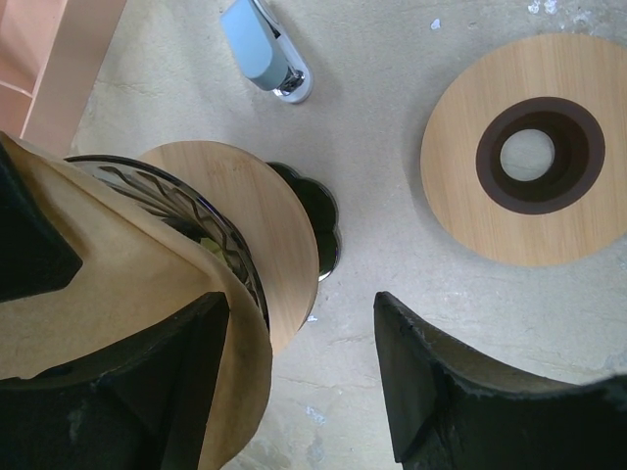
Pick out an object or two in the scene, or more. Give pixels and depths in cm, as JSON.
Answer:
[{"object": "brown paper coffee filter", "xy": [137, 264], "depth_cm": 14.1}, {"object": "bare beige counter", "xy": [372, 196], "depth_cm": 25.5}]

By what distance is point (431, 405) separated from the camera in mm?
77

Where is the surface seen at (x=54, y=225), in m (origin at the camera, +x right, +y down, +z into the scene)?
(-0.085, -0.004, 0.122)

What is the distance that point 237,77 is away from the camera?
26.0 cm

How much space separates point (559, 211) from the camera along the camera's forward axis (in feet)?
0.666

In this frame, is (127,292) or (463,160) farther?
(463,160)

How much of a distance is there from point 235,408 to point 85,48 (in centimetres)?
26.9

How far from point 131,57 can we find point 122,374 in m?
0.280

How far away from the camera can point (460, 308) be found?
25.7cm

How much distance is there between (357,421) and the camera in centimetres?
30.3

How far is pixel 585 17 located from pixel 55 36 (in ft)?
1.030

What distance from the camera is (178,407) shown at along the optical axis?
9.7cm

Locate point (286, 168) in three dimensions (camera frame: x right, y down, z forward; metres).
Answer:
(-0.022, -0.048, 0.263)

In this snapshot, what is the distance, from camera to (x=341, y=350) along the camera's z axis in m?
0.291

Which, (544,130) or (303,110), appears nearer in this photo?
(544,130)

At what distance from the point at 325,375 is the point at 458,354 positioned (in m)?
0.232

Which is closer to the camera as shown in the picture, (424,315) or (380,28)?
(380,28)

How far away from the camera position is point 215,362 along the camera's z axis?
13.0 centimetres
